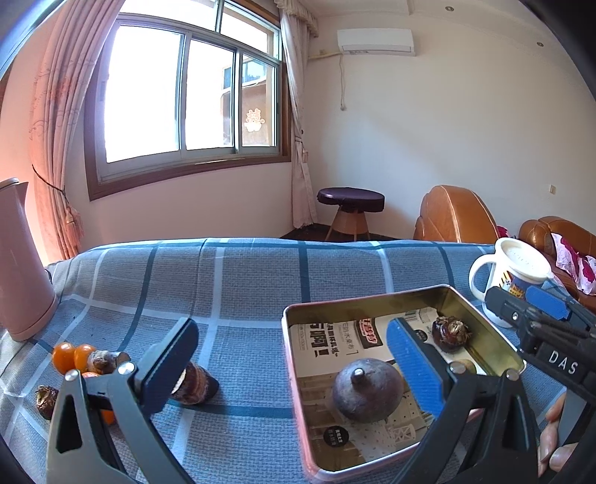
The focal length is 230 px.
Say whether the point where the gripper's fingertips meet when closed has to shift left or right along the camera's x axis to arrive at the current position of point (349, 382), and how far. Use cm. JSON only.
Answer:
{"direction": "right", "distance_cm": 3.9}

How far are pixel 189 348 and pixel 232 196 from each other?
5.322 ft

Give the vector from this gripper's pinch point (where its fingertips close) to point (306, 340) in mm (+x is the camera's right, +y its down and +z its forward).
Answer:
(15, 49, 79)

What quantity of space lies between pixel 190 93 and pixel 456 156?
235.3 centimetres

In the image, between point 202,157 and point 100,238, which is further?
point 202,157

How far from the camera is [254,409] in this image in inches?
5.90

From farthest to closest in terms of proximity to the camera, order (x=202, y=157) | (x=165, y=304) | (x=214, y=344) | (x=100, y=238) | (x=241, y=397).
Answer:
(x=202, y=157) > (x=100, y=238) > (x=165, y=304) > (x=214, y=344) > (x=241, y=397)

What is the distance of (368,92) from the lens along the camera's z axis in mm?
1798

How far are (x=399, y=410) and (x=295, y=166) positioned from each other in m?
2.293

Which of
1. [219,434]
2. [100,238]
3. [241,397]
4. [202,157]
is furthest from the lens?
[202,157]

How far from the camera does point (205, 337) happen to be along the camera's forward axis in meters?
0.218

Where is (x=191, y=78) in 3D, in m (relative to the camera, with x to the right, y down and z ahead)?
(-0.659, -1.164, 1.061)

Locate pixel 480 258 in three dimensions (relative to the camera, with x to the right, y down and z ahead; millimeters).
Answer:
(254, 5, 228)

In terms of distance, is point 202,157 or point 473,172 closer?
point 202,157

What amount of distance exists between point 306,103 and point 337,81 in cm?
44.1

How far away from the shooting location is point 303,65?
178.9 centimetres

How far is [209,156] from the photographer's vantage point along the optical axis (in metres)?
1.381

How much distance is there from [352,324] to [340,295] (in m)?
0.045

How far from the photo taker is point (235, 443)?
4.69 inches

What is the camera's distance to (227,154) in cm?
154.6

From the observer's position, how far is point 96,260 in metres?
0.265

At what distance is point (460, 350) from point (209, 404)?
0.841 feet

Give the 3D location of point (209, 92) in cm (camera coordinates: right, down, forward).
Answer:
(-58.1, -115.2, 123.2)

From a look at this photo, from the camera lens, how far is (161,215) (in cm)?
111.1

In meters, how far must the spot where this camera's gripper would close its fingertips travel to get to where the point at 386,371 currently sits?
0.079

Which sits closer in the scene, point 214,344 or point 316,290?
point 214,344

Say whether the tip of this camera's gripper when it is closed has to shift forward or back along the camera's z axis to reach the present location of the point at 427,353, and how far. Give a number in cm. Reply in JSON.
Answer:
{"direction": "back", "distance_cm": 5.7}
